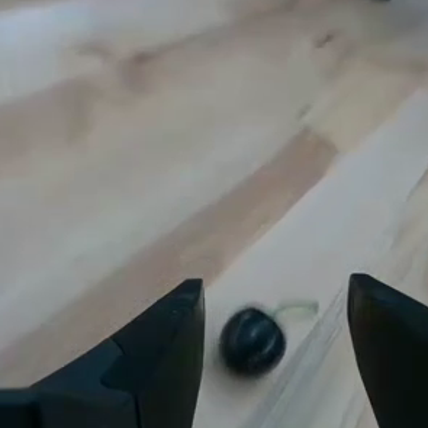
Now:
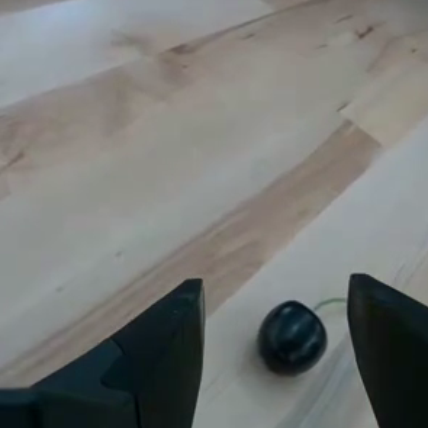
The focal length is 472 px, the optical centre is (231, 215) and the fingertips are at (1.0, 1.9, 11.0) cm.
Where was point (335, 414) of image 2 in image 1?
[296, 414]
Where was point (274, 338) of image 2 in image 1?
[235, 343]
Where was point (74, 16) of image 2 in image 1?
[30, 25]
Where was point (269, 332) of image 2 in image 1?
[229, 338]
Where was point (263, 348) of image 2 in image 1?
[224, 353]
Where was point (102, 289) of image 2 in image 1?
[64, 295]
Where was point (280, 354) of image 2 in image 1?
[241, 358]
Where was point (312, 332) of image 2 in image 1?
[271, 337]
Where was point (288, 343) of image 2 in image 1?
[248, 348]
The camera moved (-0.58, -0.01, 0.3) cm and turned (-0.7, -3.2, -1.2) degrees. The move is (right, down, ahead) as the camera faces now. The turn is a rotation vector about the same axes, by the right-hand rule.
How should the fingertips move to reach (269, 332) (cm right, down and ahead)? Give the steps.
Match in image 1: (229, 338)
Lens distortion: small
With the camera's turn undone = (229, 338) rotated by (0.7, 3.2, 1.2) degrees = (253, 332)
Disparity in x = 253 - 269 = -16 px
Pixels from centre = 253 - 231 = 22 px
Depth = (focal length * move right - pixels from centre * move ahead) / disparity = (472 * (-0.58) - 22 * 0.3) / (-16) = (-273.76 - 6.6) / (-16) = -280.36 / (-16) = 17.5 cm
Right of the camera = (x - centre x) * depth / focal length = (269 - 231) * 17.5 / 472 = 1.4 cm
Down from the camera = (y - centre y) * depth / focal length = (332 - 215) * 17.5 / 472 = 4.3 cm
Offset = (right, down, depth) - fingertips = (1.4, 4.3, 17.5) - (1.0, 1.9, 11.0) = (0.4, 2.4, 6.5) cm
Between the fingers? no
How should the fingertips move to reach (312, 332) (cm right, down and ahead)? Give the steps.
Match in image 1: (271, 337)
Lens distortion: small
With the camera's turn undone = (271, 337) rotated by (0.7, 3.2, 1.2) degrees = (295, 333)
Disparity in x = 295 - 312 = -17 px
Pixels from centre = 295 - 231 = 64 px
Depth = (focal length * move right - pixels from centre * move ahead) / disparity = (472 * (-0.58) - 64 * 0.3) / (-17) = (-273.76 - 19.2) / (-17) = -292.96 / (-17) = 17.2 cm
Right of the camera = (x - centre x) * depth / focal length = (312 - 231) * 17.2 / 472 = 3.0 cm
Down from the camera = (y - centre y) * depth / focal length = (332 - 215) * 17.2 / 472 = 4.3 cm
Offset = (right, down, depth) - fingertips = (3.0, 4.3, 17.2) - (1.0, 1.9, 11.0) = (2.0, 2.4, 6.2) cm
Between the fingers? no
